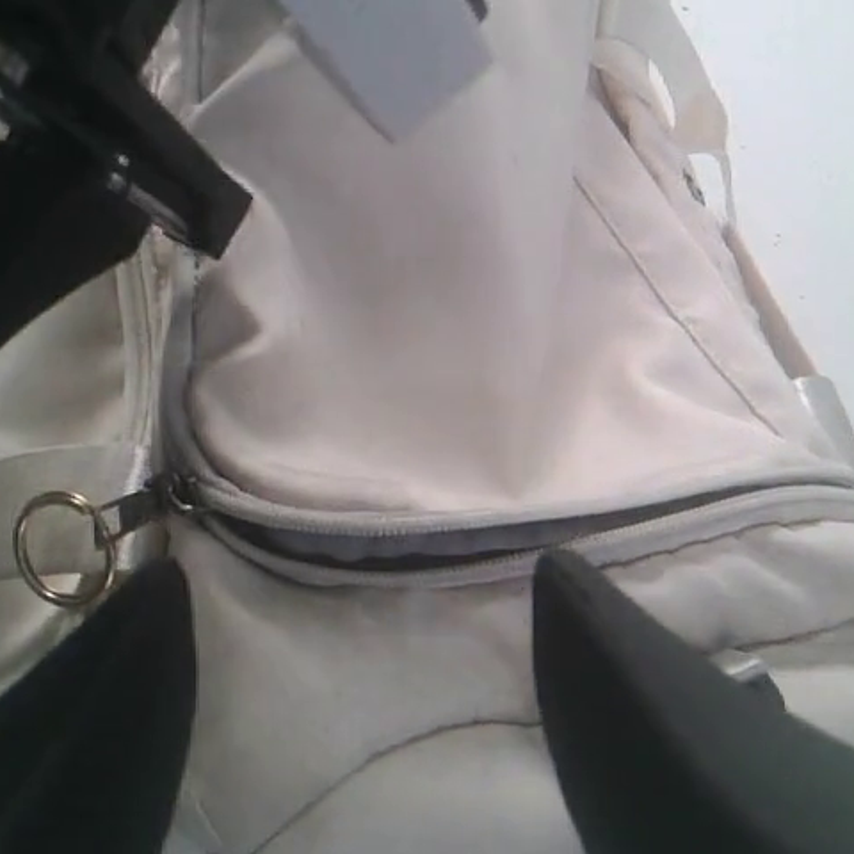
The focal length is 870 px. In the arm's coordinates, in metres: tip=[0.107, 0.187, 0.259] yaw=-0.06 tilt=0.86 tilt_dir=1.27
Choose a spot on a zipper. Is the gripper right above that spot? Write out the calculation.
Zipper: pixel (493, 532)
Spot straight below the gripper: (208, 733)
Offset right in the picture ≈ 0.080 m
Offset up in the picture ≈ 0.059 m
Picture right, in the arm's axes = (cos(yaw), sin(yaw)) = (cos(-0.06), sin(-0.06)) = (0.998, -0.060)
Picture up, in the arm's axes = (-sin(yaw), cos(yaw)) = (0.060, 0.998)
Move = offset right * picture right + offset up * picture up = 0.080 * (0.998, -0.060) + 0.059 * (0.060, 0.998) = (0.083, 0.054) m
Goal = tip + move = (0.107, 0.187) + (0.083, 0.054) = (0.190, 0.241) m
Length of the move = sqrt(0.083^2 + 0.054^2) = 0.099 m
Lined up (within 0.02 m)? 0.099 >= 0.02, so no
